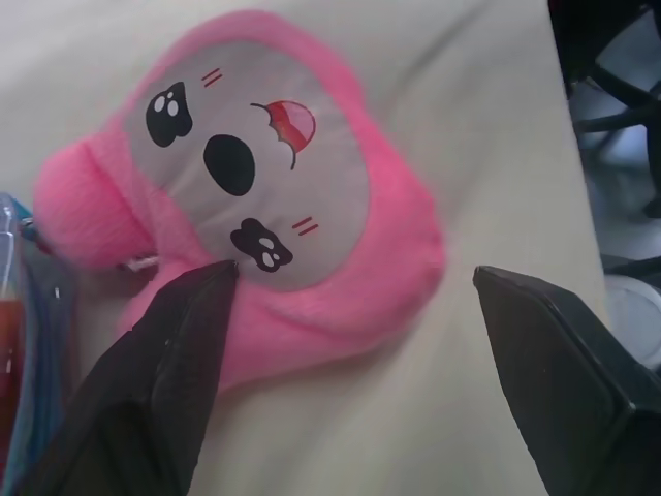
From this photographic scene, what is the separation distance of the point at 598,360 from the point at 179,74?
0.111m

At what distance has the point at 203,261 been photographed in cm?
10.6

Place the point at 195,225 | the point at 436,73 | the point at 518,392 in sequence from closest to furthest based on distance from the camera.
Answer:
the point at 518,392, the point at 195,225, the point at 436,73

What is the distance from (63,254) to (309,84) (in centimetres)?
8.6

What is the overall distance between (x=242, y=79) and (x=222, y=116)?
0.010 m

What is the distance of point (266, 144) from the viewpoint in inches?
3.96

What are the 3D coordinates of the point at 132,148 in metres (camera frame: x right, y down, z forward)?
(-0.054, -0.028, 0.111)

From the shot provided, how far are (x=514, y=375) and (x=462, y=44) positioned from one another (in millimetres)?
185

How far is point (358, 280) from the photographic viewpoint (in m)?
0.096

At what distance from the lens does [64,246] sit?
0.115 meters

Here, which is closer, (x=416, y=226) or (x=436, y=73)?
(x=416, y=226)

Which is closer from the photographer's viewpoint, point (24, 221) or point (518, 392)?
point (518, 392)

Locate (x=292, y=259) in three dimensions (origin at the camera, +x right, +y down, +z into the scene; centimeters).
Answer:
(-0.9, 0.3, 10.0)

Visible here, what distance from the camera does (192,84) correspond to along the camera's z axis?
104mm

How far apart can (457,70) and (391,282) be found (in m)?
0.148

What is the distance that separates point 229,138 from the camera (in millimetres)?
103

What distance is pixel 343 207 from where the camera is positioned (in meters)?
0.097

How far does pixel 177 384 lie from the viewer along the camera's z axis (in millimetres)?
64

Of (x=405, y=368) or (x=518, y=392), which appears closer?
(x=518, y=392)

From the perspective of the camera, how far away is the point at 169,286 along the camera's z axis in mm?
80

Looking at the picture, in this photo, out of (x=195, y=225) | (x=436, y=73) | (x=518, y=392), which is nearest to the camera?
(x=518, y=392)

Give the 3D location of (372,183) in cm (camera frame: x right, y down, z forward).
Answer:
(1.0, -1.6, 9.7)

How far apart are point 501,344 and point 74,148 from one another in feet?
0.414
